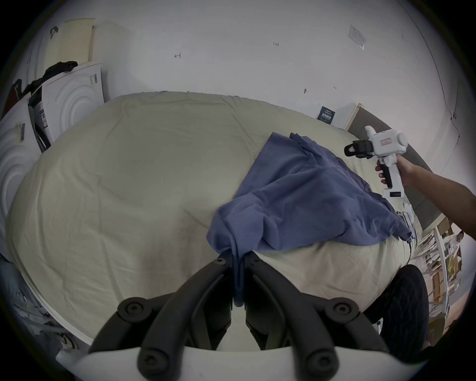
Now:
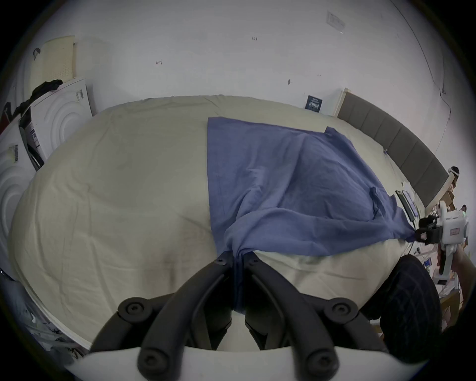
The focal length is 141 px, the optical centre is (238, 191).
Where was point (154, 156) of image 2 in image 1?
[169, 154]
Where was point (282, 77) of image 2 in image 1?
[298, 86]
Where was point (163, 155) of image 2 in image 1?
[179, 154]
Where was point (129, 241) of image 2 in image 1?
[141, 240]
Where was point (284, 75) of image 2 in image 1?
[300, 84]
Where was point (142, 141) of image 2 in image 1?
[156, 136]
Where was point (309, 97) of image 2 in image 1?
[323, 108]
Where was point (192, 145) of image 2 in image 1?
[208, 147]
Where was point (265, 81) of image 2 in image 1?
[281, 88]
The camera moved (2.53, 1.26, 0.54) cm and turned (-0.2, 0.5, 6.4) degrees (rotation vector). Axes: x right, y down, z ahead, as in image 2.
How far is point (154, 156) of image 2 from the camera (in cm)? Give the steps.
In image 1: (169, 154)
Lens distortion: too large to triangulate
Depth by eye: about 27.7 cm
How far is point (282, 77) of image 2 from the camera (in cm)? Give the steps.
In image 1: (298, 86)
Lens distortion: too large to triangulate
Depth by eye: about 83.8 cm
